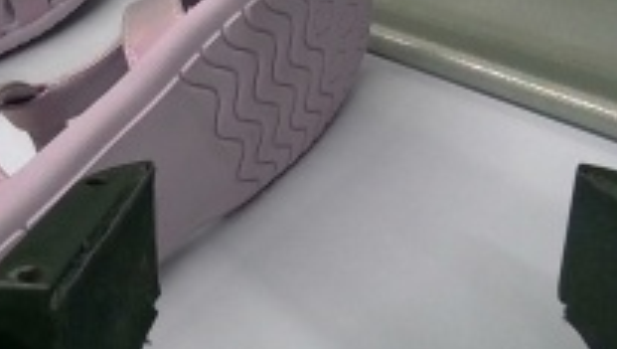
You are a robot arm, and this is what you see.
<question>Is pixel (162, 216) or is pixel (427, 46) the farther one from the camera? Answer in a sentence.</question>
<answer>Of pixel (162, 216) and pixel (427, 46), the more remote from the camera is pixel (427, 46).</answer>
<question>From where the camera stands, is pixel (174, 70) or pixel (609, 338) closer? Answer in a sentence.</question>
<answer>Measured from the camera, the closer of pixel (174, 70) and pixel (609, 338) is pixel (609, 338).</answer>
<question>Between pixel (609, 338) and pixel (174, 70), how far is it (cm)? No need to be exact. Answer in a sentence.</question>
<answer>The distance from pixel (174, 70) to pixel (609, 338) is 11cm.</answer>
<question>I'm trying to tell which is farther from the camera, pixel (484, 19) or pixel (105, 329). Answer in a sentence.</question>
<answer>Between pixel (484, 19) and pixel (105, 329), the one lying at greater depth is pixel (484, 19).</answer>
<question>In this image, is pixel (508, 55) over 10cm away from the camera?</question>
<answer>Yes</answer>
